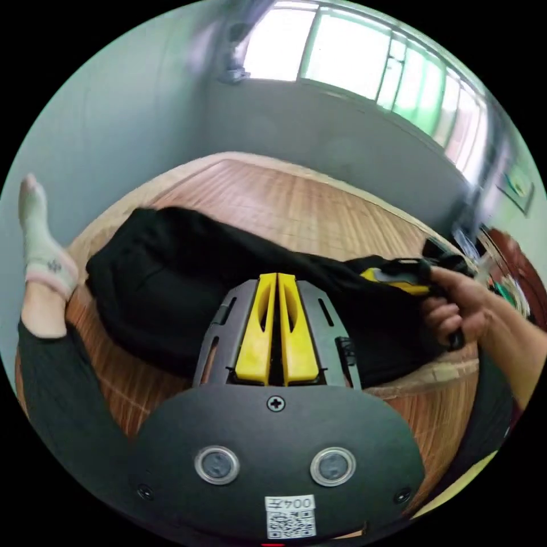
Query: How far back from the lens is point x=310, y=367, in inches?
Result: Approximately 2.5 inches
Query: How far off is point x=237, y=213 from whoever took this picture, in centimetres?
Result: Approximately 38.4 centimetres
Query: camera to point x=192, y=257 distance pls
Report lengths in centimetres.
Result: Approximately 21.8 centimetres
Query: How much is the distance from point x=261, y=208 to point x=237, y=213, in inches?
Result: Approximately 3.0 inches
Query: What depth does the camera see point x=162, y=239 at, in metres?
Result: Approximately 0.216 metres
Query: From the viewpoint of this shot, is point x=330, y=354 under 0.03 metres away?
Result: No
